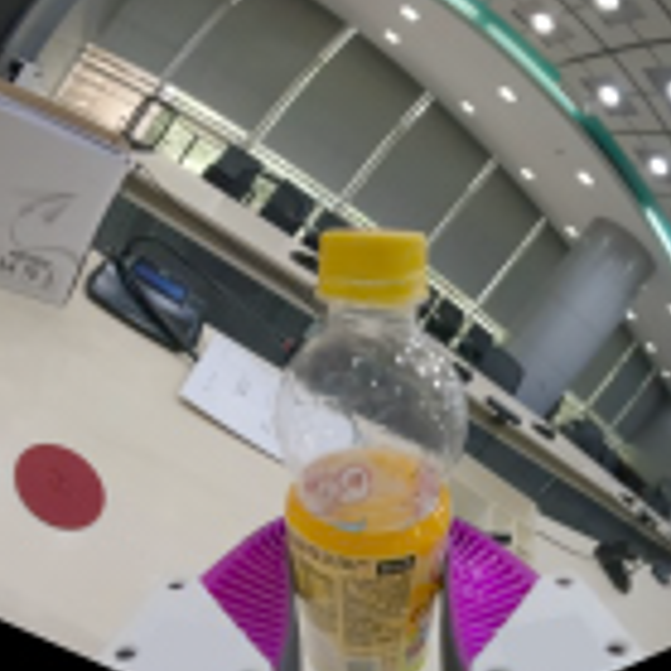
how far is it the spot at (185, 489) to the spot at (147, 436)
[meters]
The vector from the spot at (185, 489) to the spot at (147, 436) has a length of 0.077 m.
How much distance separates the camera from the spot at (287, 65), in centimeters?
Seen from the camera, the spot at (287, 65) lies at a depth of 431.5 cm.
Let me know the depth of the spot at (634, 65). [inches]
In camera coordinates, the spot at (634, 65) has a depth of 65.3 in.
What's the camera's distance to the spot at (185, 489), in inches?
The z-distance from the camera to the spot at (185, 489) is 15.7 in.
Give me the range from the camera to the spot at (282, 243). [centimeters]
The camera sees the spot at (282, 243) at a depth of 216.9 cm.
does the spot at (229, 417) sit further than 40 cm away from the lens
yes
